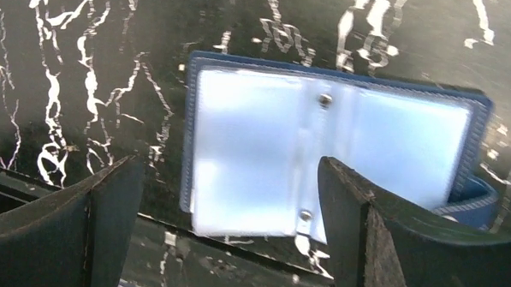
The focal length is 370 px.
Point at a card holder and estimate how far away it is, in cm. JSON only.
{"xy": [277, 115], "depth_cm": 20.8}
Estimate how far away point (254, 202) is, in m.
0.226
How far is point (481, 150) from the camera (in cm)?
18.8
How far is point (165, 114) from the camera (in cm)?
24.0
